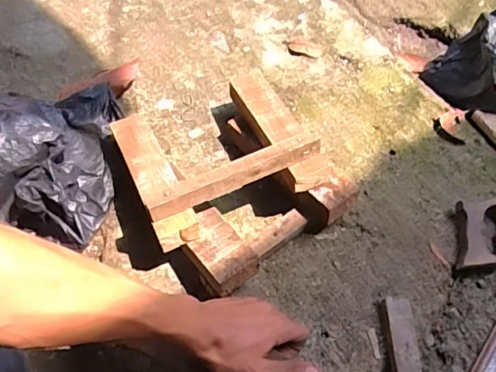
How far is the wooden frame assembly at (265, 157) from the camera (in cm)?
66.0
